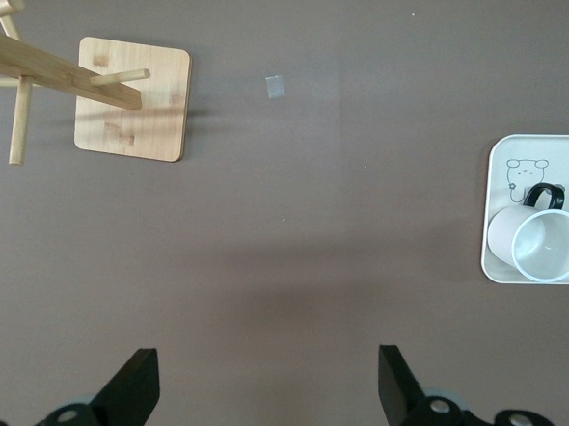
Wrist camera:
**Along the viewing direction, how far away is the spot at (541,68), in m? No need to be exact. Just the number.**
0.51

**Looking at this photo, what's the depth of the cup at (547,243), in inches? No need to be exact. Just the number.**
21

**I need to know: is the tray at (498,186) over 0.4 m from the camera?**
Yes.

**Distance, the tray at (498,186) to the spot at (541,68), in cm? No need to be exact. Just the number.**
17

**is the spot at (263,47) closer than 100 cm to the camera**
Yes.

